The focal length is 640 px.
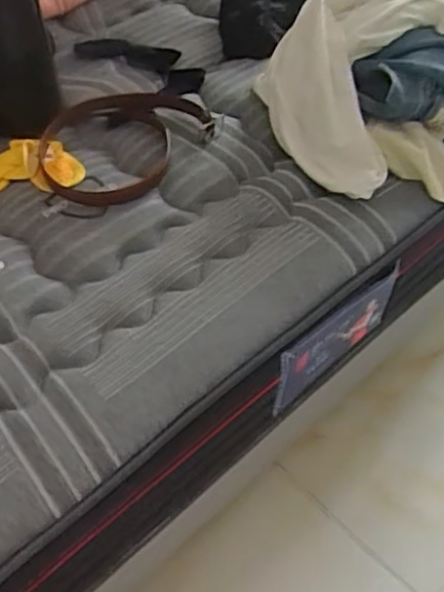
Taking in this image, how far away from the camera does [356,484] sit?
121.4 centimetres

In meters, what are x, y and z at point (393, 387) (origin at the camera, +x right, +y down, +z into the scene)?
(0.338, 0.183, 1.317)

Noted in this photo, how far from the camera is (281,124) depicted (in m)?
1.04

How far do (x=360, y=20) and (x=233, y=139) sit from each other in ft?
0.83

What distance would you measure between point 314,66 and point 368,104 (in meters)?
0.10

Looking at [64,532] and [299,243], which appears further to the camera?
[299,243]

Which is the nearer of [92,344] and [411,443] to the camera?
[92,344]

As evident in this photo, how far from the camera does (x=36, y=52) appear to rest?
992mm

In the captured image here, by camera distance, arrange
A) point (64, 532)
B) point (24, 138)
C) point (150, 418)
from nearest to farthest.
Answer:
point (64, 532) < point (150, 418) < point (24, 138)

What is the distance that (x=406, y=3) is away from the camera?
987 mm

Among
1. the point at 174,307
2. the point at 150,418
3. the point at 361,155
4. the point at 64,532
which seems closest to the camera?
the point at 64,532

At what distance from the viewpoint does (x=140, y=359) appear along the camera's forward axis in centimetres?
79.1

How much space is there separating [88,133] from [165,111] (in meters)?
0.14

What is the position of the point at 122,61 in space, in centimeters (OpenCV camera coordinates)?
(-19.2, -44.7, 122.7)

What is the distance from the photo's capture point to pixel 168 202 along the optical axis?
993mm

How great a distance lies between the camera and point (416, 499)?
120.8cm

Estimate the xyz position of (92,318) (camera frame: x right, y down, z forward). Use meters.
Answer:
(-0.173, 0.030, 0.842)

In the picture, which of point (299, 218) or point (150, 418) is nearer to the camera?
point (150, 418)

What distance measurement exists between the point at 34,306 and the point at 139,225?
19.8 cm

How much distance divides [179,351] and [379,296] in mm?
327

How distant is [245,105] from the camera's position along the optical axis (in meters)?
1.12

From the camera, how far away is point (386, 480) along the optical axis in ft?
4.02

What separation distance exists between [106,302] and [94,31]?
2.566 ft
